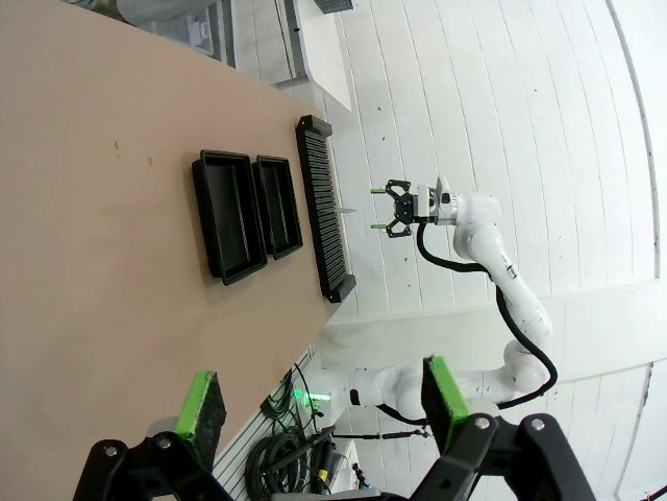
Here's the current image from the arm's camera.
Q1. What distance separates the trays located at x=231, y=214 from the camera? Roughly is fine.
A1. 59 centimeters

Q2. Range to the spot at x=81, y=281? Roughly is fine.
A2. 31 centimeters

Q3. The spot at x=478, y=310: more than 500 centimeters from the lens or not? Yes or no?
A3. no

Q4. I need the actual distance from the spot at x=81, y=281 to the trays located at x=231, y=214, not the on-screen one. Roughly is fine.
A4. 31 centimeters

